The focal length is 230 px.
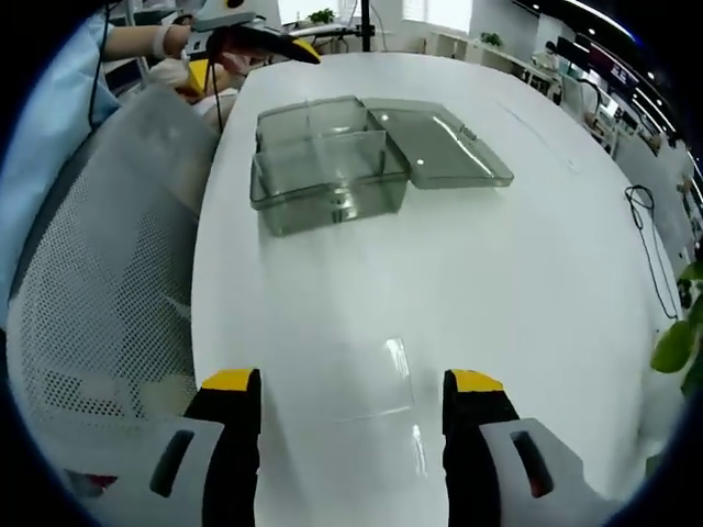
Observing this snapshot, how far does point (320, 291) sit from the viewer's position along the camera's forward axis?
0.528 ft

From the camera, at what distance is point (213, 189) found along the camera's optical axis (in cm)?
21.8

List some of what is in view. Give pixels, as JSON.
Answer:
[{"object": "plastic box", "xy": [331, 181]}, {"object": "mesh chair", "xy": [100, 276]}]

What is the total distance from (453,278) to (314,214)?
0.113 meters

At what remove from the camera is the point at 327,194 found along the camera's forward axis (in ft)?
0.485

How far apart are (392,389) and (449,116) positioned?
0.300 metres

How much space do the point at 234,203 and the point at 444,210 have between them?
0.659 feet

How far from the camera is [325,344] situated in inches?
5.68

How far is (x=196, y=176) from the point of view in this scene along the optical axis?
0.244m

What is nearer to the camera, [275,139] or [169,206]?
[169,206]

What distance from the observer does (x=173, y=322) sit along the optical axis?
154 mm

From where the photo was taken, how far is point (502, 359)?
13.2cm

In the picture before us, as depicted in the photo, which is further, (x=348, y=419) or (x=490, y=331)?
(x=490, y=331)

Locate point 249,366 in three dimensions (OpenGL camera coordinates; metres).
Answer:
(-0.070, -0.066, -0.137)

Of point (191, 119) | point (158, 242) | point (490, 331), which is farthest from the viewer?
point (191, 119)

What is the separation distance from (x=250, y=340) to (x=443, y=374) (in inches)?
5.17

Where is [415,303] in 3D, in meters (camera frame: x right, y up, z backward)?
(0.044, -0.024, -0.155)

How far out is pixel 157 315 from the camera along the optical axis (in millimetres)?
142
